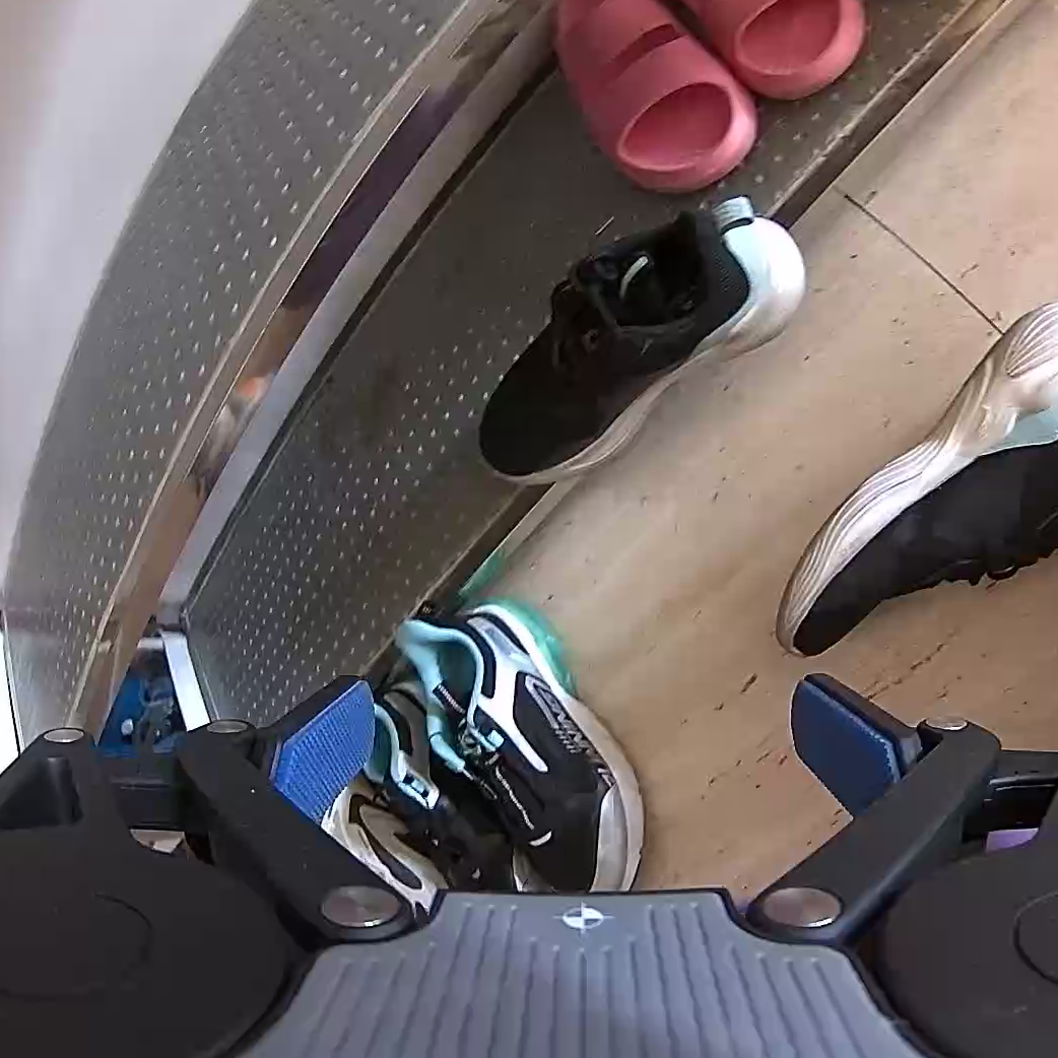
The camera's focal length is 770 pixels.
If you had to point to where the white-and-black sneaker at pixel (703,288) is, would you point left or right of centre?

Right

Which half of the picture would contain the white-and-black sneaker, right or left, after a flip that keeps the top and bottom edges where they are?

Left

